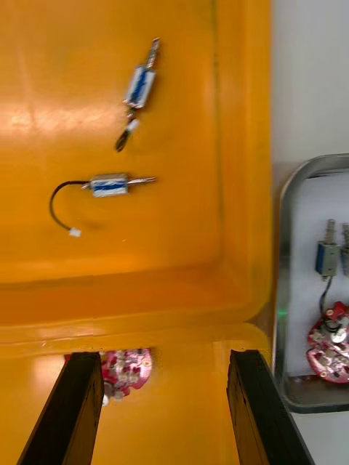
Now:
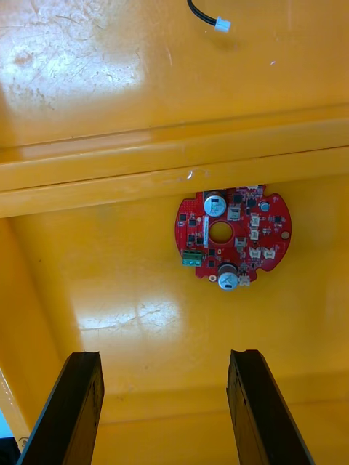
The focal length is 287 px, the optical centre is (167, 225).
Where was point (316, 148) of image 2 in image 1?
[130, 331]
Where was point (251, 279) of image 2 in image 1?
[125, 394]
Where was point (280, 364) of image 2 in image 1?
[165, 460]
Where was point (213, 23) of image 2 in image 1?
[68, 229]
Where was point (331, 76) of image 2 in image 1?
[174, 249]
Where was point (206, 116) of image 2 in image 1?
[82, 273]
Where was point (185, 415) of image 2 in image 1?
out of view
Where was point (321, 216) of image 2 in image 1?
[181, 344]
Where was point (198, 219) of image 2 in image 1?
hidden
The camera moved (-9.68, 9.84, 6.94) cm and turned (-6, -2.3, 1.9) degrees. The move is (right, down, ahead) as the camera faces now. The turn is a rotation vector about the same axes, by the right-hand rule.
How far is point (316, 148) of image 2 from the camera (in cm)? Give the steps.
Match in image 1: (130, 331)
Lens distortion: small
With the camera's turn undone = (130, 331) rotated by (6, 2.3, -1.9) degrees = (146, 299)
Parallax in x = 146 - 316 = -170 px
Pixels from centre = 146 - 167 = -21 px
Depth = (focal length × move right - pixels from centre × move ahead) / parallax = (287 × (-9.68) - (-21) × 6.94) / (-170) = (-2778.16 - (-145.74)) / (-170) = -2632.42 / (-170) = 15.5 cm
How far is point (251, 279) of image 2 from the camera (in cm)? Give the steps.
Match in image 1: (125, 394)
Lens distortion: small
With the camera's turn undone = (125, 394) rotated by (6, 2.3, -1.9) degrees = (143, 356)
Parallax in x = 143 - 251 = -108 px
Pixels from centre = 143 - 167 = -24 px
Depth = (focal length × move right - pixels from centre × move ahead) / parallax = (287 × (-9.68) - (-24) × 6.94) / (-108) = (-2778.16 - (-166.56)) / (-108) = -2611.6 / (-108) = 24.2 cm
